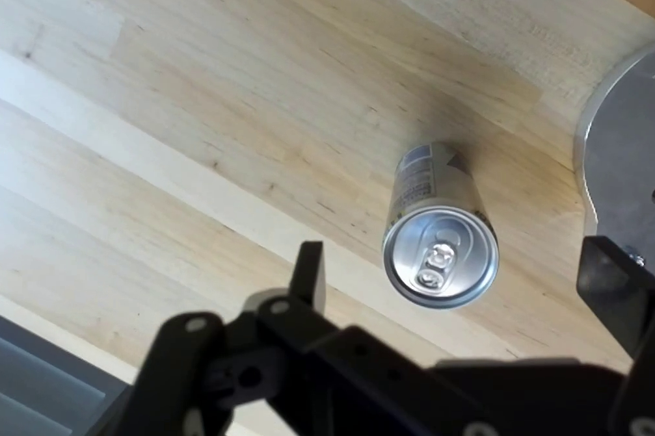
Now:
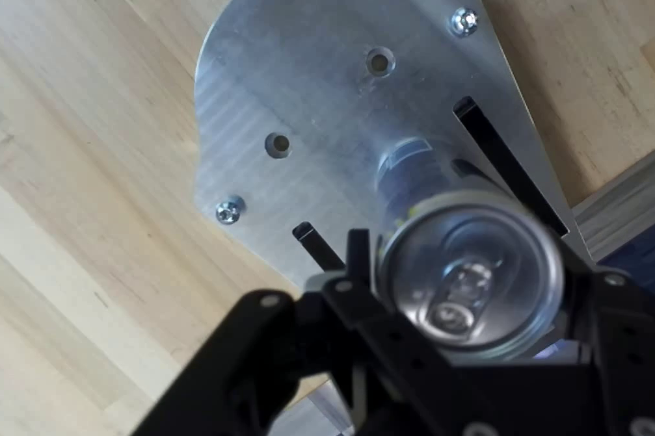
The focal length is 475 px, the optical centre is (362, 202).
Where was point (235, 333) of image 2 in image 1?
on the gripper
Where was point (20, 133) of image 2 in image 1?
hidden
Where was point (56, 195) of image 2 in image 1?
hidden
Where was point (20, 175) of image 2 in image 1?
hidden
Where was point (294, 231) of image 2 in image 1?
out of view
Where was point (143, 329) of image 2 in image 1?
hidden
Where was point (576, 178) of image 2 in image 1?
out of view
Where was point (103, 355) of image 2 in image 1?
hidden
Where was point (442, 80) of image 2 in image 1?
out of view
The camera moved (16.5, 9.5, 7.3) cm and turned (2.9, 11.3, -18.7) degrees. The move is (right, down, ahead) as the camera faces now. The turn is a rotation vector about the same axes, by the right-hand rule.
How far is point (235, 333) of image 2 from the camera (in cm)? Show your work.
In image 1: it moves with the camera, so can't triangulate
Depth by eye ≈ 10.3 cm
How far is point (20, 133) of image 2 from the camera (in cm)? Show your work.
In image 1: hidden, so can't triangulate
Depth by eye ≈ 27.9 cm
